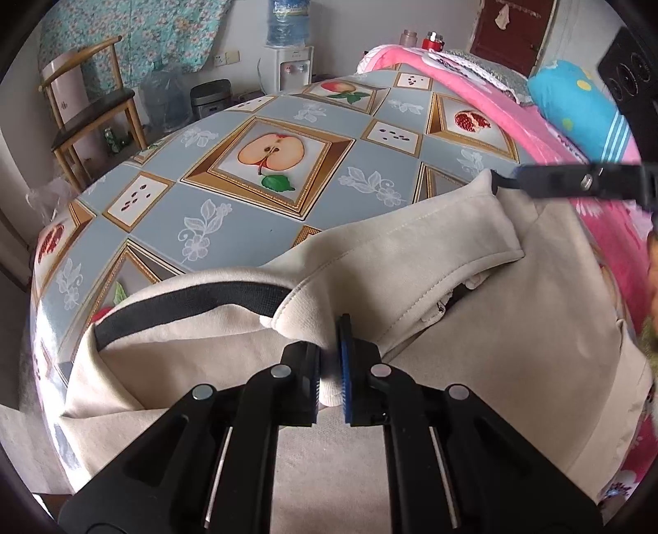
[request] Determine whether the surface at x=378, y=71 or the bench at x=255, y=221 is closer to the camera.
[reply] It looks like the bench at x=255, y=221 is nearer.
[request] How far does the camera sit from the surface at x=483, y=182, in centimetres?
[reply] The surface at x=483, y=182 sits about 18.5 centimetres away.
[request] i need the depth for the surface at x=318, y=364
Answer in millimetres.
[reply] Looks like 87 millimetres.
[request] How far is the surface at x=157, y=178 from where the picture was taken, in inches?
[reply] The camera is 8.1 inches from the surface at x=157, y=178.
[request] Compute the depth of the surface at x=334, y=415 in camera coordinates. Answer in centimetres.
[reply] Depth: 9.8 centimetres.
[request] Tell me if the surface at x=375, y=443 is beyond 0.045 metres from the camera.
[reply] Yes
